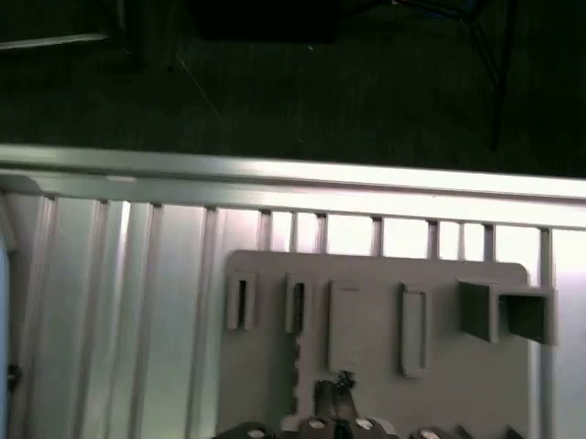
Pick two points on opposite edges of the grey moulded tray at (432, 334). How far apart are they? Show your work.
True size ≈ 20.7 cm
Edges: (222, 340), (528, 354)
Apparent size = √((528 - 222)² + (354 - 340)²) = 306 px
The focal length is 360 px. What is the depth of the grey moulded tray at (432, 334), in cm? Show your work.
Depth = focal length · true size / apparent size = 360 · 20.7 / 306 = 24.4 cm
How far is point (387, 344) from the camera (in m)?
0.242
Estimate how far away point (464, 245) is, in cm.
25.4
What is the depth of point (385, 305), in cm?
24.4
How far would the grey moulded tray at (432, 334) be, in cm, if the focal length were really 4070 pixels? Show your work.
Depth = focal length · true size / apparent size = 4070 · 20.7 / 306 = 275.3 cm
